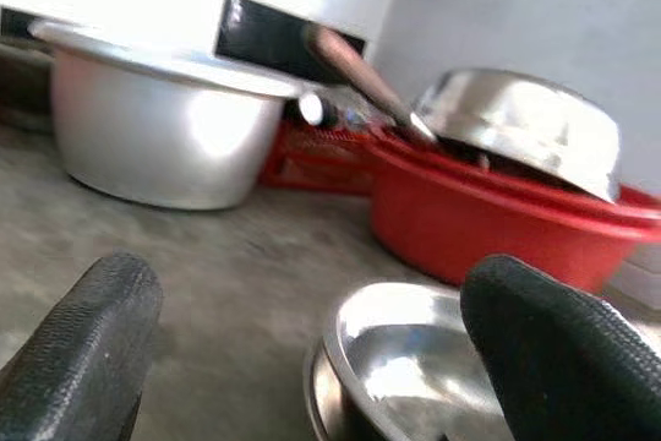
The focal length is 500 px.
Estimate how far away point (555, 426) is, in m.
0.072
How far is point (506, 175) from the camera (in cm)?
38.4
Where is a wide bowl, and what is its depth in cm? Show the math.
Location: (515, 115)
Edges: (433, 85), (618, 156)
Size in the image = √((618 - 433)² + (156 - 85)²) = 198 px
Real size ≈ 16.5 cm
Distance from the camera = focal length · real size / size in the image = 500 · 16.5 / 198 = 41.7 cm
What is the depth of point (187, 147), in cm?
39.2
